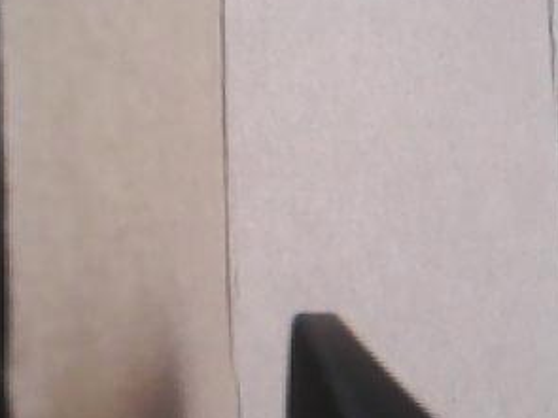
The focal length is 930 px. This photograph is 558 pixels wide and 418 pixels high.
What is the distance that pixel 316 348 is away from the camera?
106 millimetres

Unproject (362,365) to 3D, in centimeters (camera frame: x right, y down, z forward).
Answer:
(0.9, 1.7, 10.4)

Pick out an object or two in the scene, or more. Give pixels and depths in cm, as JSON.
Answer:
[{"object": "board", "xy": [383, 110], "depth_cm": 20.9}]

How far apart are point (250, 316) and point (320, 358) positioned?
0.068 meters

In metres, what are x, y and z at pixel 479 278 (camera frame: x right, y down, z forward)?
(0.049, 0.017, 0.242)

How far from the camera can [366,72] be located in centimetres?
20.4

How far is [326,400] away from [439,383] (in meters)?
0.133

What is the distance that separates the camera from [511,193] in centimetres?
26.1

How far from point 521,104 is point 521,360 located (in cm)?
6.9

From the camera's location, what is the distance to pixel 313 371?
0.103m

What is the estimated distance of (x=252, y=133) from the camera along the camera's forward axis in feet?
0.562

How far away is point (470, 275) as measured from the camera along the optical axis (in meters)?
0.239

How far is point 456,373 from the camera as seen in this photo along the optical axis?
0.232m

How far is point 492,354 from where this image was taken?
0.813 feet
